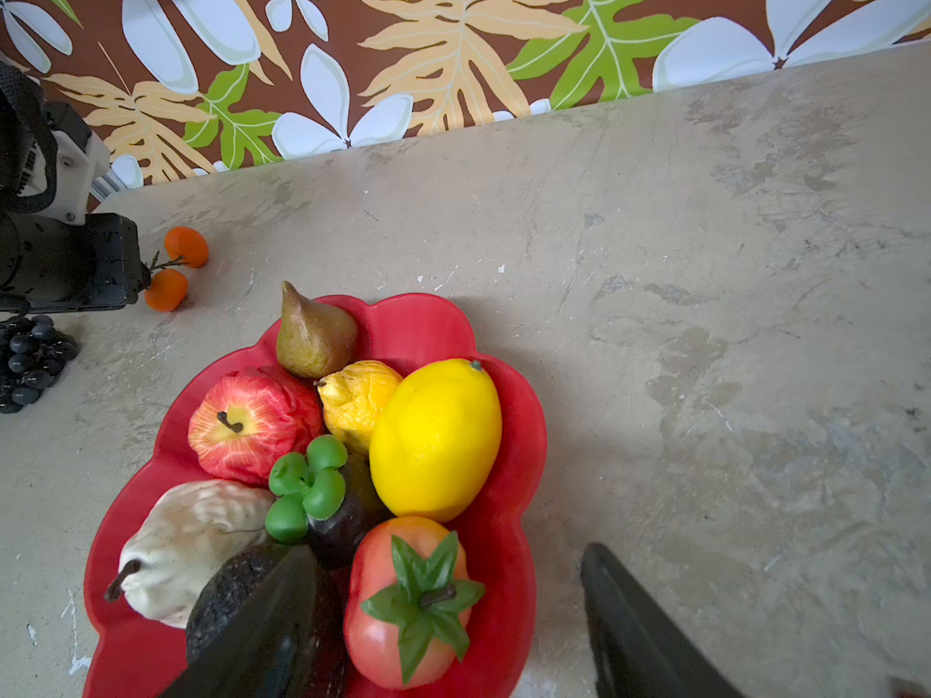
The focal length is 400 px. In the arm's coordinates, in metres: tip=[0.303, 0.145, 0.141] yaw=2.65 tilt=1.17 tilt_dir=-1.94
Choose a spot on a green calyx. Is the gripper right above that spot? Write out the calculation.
Green calyx: at (423, 603)
Where the gripper would land: (499, 616)
Gap right in the picture ≈ -0.026 m
Gap up in the picture ≈ 0.003 m
Picture right, in the arm's axes = (cos(yaw), sin(yaw)) = (cos(2.65), sin(2.65)) = (-0.882, 0.472)
Picture up, in the arm's axes = (-sin(yaw), cos(yaw)) = (-0.472, -0.882)
Move = gap right · picture right + gap up · picture up = -0.026 · (-0.882, 0.472) + 0.003 · (-0.472, -0.882) = (0.022, -0.015) m
New position = tip + move = (0.303, 0.145) + (0.022, -0.015) = (0.325, 0.130) m
Distance to move = √(0.022² + (-0.015)²) = 0.027 m
Lined up (within 0.02 m)? 0.027 ≥ 0.02, so no
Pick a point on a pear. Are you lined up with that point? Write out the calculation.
Pear: at (317, 335)
Where the gripper would land: (499, 616)
Gap right in the picture ≈ -0.094 m
Gap up in the picture ≈ 0.137 m
Picture right, in the arm's axes = (cos(yaw), sin(yaw)) = (cos(2.65), sin(2.65)) = (-0.882, 0.472)
Picture up, in the arm's axes = (-sin(yaw), cos(yaw)) = (-0.472, -0.882)
Move = gap right · picture right + gap up · picture up = -0.094 · (-0.882, 0.472) + 0.137 · (-0.472, -0.882) = (0.018, -0.165) m
New position = tip + move = (0.303, 0.145) + (0.018, -0.165) = (0.321, -0.020) m
Distance to move = √(0.018² + (-0.165)²) = 0.166 m
Lined up (within 0.02 m)? 0.166 ≥ 0.02, so no
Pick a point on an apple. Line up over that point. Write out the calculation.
Apple: at (258, 419)
Where the gripper would land: (499, 616)
Gap right in the picture ≈ -0.121 m
Gap up in the picture ≈ 0.087 m
Picture right, in the arm's axes = (cos(yaw), sin(yaw)) = (cos(2.65), sin(2.65)) = (-0.882, 0.472)
Picture up, in the arm's axes = (-sin(yaw), cos(yaw)) = (-0.472, -0.882)
Move = gap right · picture right + gap up · picture up = -0.121 · (-0.882, 0.472) + 0.087 · (-0.472, -0.882) = (0.066, -0.134) m
New position = tip + move = (0.303, 0.145) + (0.066, -0.134) = (0.369, 0.011) m
Distance to move = √(0.066² + (-0.134)²) = 0.149 m
Lined up to begin with (within 0.02 m)? 0.149 ≥ 0.02, so no
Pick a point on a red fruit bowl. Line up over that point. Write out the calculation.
Red fruit bowl: at (415, 331)
Where the gripper would land: (499, 616)
Gap right in the picture ≈ -0.042 m
Gap up in the picture ≈ 0.152 m
Picture right, in the arm's axes = (cos(yaw), sin(yaw)) = (cos(2.65), sin(2.65)) = (-0.882, 0.472)
Picture up, in the arm's axes = (-sin(yaw), cos(yaw)) = (-0.472, -0.882)
Move = gap right · picture right + gap up · picture up = -0.042 · (-0.882, 0.472) + 0.152 · (-0.472, -0.882) = (-0.035, -0.154) m
New position = tip + move = (0.303, 0.145) + (-0.035, -0.154) = (0.268, -0.009) m
Distance to move = √((-0.035)² + (-0.154)²) = 0.158 m
Lined up to begin with (within 0.02 m)? 0.158 ≥ 0.02, so no
